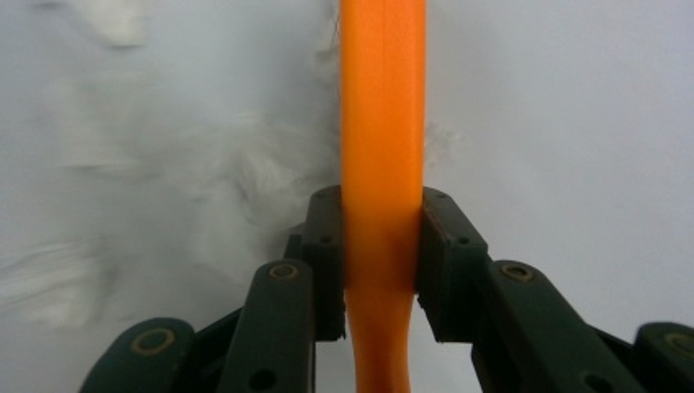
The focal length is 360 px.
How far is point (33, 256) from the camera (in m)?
0.148
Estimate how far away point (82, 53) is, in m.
0.153
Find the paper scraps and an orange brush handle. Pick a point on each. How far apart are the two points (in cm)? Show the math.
Paper scraps: at (203, 176), depth ≈ 15.5 cm
Orange brush handle: at (382, 164), depth ≈ 8.9 cm
Gap across the image ≈ 7.1 cm
Depth gap = 15.5 − 8.9 = 6.6 cm
Total distance = √(gap across the image² + depth gap²) = √(7.1² + 6.6²) = 9.7 cm
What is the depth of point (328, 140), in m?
0.162
